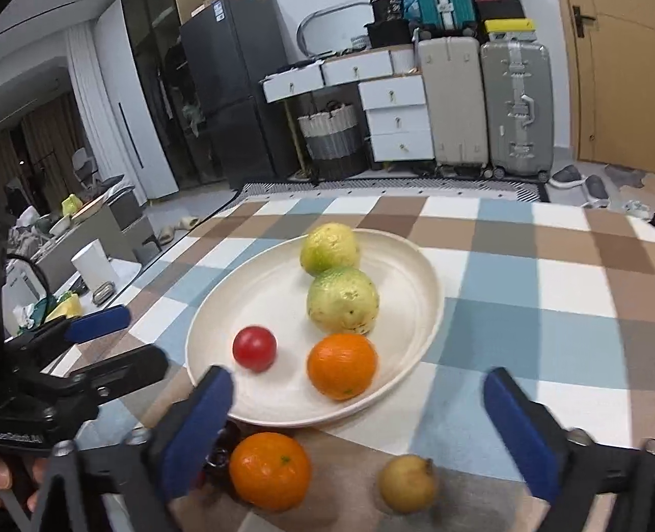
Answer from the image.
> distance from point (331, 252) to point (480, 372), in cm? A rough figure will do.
15
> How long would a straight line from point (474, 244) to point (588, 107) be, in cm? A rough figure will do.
218
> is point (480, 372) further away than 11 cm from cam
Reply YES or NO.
YES
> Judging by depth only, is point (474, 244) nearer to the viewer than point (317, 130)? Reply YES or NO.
YES
